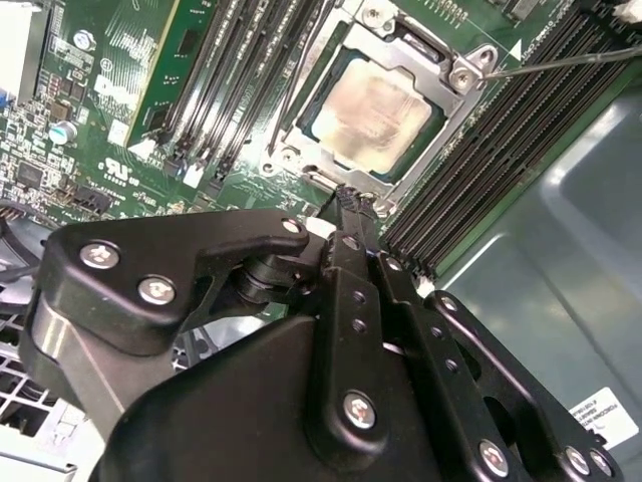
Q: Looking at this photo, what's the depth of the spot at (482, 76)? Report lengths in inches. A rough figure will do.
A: 7 inches
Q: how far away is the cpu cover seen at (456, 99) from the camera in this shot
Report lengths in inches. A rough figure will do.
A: 7 inches
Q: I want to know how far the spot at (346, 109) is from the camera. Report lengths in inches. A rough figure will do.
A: 7 inches
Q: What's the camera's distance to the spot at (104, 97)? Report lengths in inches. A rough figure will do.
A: 7 inches
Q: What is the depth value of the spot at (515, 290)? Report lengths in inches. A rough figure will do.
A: 7 inches
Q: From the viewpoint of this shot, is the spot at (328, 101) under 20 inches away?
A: yes
